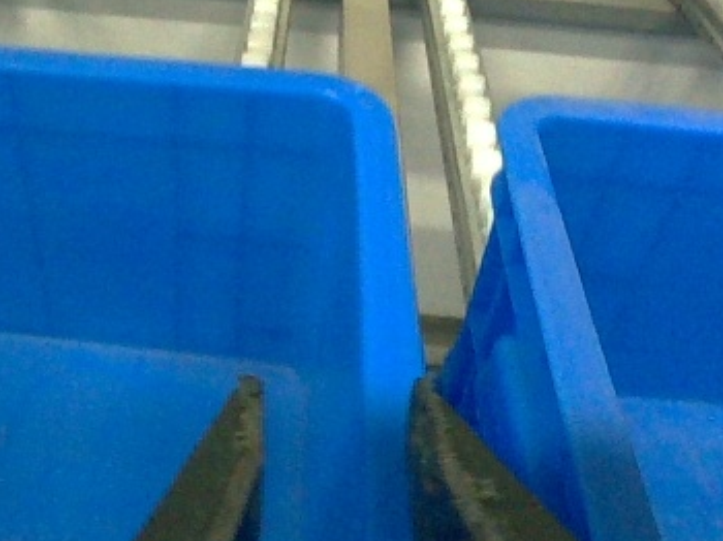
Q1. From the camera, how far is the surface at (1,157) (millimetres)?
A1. 319mm

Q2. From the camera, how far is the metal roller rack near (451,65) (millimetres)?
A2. 722mm

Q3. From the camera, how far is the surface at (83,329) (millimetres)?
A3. 389mm

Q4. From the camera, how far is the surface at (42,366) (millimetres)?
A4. 384mm

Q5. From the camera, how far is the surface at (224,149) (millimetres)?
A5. 319mm

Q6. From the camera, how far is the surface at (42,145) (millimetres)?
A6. 315mm

